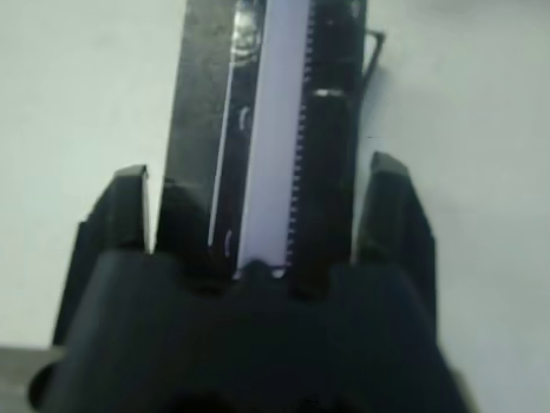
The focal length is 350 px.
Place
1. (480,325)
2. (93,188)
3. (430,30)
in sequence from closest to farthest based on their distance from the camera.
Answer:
1. (480,325)
2. (93,188)
3. (430,30)

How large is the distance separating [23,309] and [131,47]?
0.631 feet

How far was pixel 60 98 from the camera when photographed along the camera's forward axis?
0.229m

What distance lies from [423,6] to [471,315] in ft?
0.651

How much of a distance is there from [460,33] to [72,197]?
0.846 feet

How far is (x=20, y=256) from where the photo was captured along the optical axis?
17.9 cm

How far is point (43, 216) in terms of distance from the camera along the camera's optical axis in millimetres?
189

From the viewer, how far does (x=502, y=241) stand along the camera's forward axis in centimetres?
17.0

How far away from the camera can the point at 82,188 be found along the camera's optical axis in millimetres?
195

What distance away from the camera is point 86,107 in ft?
0.732

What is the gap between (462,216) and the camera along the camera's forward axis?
0.176m

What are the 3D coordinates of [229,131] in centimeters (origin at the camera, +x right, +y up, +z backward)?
(-1.3, 2.2, -9.8)

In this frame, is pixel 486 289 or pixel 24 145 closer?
pixel 486 289

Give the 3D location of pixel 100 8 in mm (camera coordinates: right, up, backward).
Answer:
(-145, 166, -271)

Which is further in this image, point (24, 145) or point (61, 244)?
point (24, 145)

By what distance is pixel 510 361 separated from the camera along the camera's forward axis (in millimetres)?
149

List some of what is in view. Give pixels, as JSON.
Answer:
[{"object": "lid", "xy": [274, 100]}]

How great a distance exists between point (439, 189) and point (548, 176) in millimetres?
50
